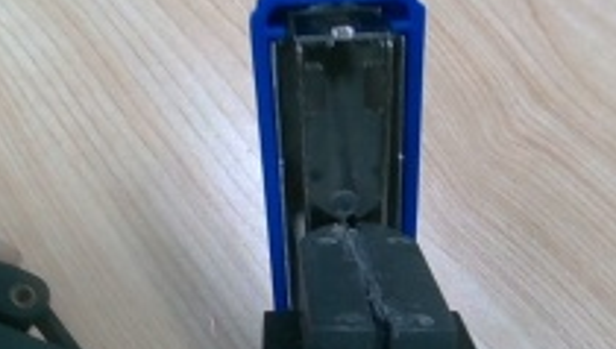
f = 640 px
The real-world distance between the point at column 415, row 121 and the point at column 596, row 256 is approximately 12 cm.
Relative to the camera, the point at column 112, row 42 sits at a depth of 24 cm.
How much farther the point at column 567, row 92 is than the point at column 596, row 256 from the camera: 3 cm.
Comparing how far the point at column 444, row 280 and the point at column 391, row 294 are from the camera, the farther is the point at column 444, row 280.
Seen from the camera, the point at column 415, row 121 lies at a depth of 11 cm.
